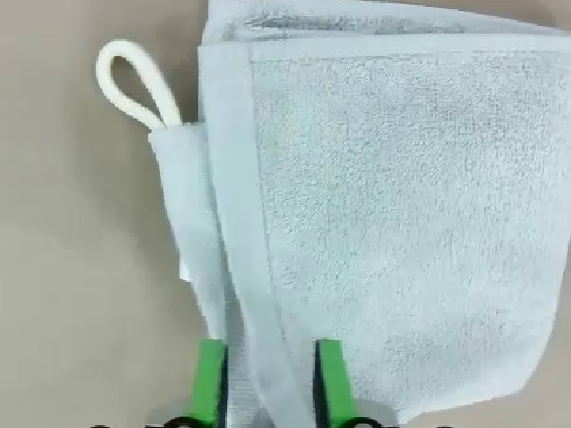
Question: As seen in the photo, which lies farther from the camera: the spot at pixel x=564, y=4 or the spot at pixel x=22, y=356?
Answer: The spot at pixel x=22, y=356, it's more distant.

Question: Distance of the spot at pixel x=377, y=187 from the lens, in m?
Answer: The depth is 0.176 m.

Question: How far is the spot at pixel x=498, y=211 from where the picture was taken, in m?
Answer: About 0.185 m from the camera.

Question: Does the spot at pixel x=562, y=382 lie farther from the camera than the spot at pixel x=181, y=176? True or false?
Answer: True.

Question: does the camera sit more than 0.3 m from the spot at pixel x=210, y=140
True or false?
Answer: False.

